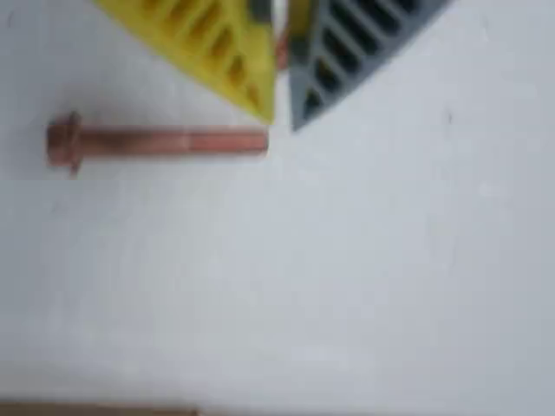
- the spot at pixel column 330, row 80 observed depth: 9.2cm
